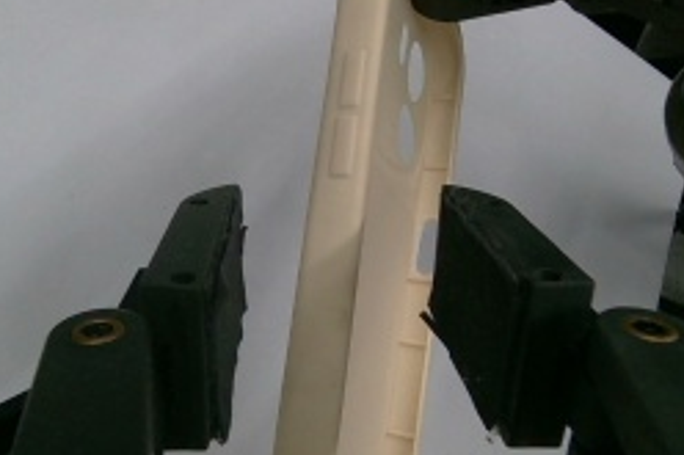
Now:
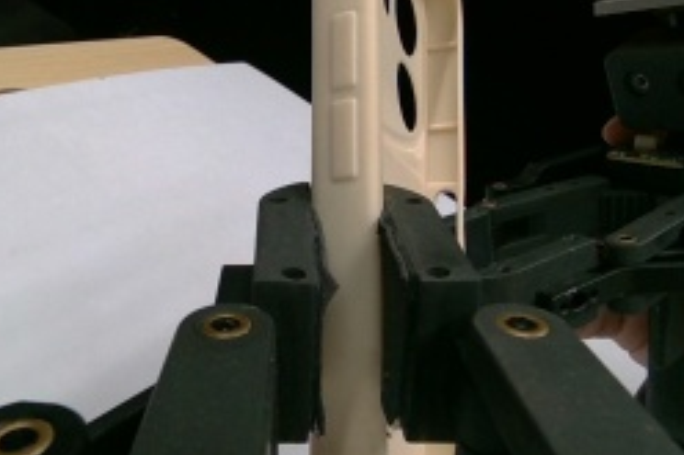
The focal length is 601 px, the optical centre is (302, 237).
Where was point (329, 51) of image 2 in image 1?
moved
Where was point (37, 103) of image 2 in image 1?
out of view
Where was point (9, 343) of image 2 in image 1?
out of view
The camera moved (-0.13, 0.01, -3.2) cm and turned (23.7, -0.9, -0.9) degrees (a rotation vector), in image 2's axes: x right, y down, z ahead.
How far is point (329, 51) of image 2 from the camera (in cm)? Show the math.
In image 1: it moved, so can't triangulate
Depth by eye ≈ 11.2 cm
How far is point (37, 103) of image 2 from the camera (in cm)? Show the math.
In image 1: out of view, so can't triangulate
Depth by eye ≈ 41.7 cm
